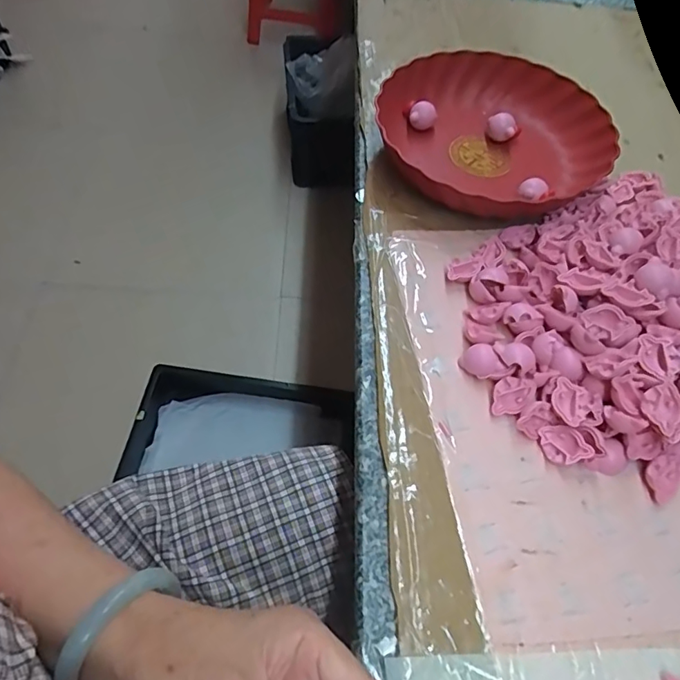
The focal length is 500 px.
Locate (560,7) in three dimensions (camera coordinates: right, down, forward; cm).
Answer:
(33.7, -50.8, 76.8)

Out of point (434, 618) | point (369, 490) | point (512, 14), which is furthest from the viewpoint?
point (512, 14)

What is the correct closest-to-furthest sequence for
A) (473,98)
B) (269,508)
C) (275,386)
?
(269,508)
(473,98)
(275,386)

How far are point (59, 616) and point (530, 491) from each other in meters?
0.305

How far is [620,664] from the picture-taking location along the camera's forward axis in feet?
1.040

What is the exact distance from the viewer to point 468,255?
0.478m

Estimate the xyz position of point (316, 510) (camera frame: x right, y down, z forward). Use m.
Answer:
(-0.021, 0.152, 0.447)

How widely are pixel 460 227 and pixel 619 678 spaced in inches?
15.22

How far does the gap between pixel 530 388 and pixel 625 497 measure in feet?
0.341

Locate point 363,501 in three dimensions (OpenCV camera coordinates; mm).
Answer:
(17, 117, 363)

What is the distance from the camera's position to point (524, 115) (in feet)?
1.962

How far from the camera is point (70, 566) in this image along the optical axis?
0.845 ft

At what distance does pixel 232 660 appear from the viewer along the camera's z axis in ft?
0.680

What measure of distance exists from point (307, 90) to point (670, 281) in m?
1.367

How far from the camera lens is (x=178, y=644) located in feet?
0.708

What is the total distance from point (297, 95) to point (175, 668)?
62.61 inches

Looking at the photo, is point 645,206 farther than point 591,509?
Yes

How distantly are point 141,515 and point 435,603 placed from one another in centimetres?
25.0

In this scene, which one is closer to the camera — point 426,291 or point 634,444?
point 634,444

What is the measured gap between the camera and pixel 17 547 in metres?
0.261

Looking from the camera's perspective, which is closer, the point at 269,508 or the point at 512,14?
the point at 269,508

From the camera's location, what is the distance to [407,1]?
2.426 ft

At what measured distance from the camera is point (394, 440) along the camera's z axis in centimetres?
38.5
